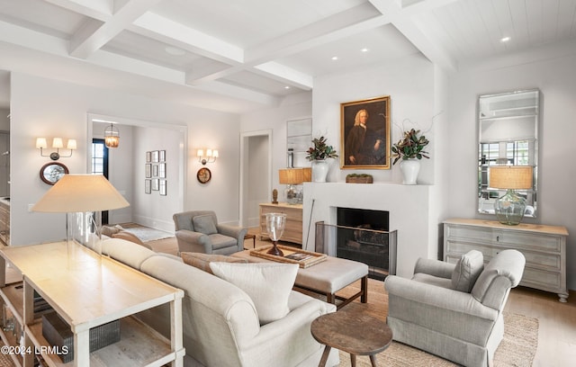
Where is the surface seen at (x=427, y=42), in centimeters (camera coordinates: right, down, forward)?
(150, -152, 348)

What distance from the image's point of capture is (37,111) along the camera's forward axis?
15.2 ft

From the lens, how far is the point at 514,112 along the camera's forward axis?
4.06 m

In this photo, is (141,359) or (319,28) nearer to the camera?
(141,359)

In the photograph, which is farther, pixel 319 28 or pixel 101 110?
pixel 101 110

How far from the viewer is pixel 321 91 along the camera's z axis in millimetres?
5090

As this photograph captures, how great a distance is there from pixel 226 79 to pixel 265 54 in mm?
1805

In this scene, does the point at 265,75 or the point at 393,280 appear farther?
the point at 265,75

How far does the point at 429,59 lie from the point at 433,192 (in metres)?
1.65

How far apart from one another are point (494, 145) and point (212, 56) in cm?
376

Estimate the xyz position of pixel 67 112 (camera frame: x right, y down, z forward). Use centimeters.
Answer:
(-338, -109, 495)

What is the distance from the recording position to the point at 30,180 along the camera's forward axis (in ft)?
15.1

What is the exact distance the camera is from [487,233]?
3895 mm

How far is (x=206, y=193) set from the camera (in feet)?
22.8

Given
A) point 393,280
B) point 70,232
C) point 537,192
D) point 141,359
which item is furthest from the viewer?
point 537,192

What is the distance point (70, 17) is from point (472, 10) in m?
3.98

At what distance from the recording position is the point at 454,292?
2316mm

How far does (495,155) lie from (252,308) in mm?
4013

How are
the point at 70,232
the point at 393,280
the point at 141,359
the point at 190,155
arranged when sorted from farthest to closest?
the point at 190,155 > the point at 393,280 > the point at 70,232 > the point at 141,359

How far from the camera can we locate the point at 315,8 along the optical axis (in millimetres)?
3055

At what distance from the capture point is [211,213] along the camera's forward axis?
5.09m

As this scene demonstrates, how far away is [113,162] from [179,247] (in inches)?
195

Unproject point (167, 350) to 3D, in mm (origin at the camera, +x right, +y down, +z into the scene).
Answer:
(-610, 848, 1634)
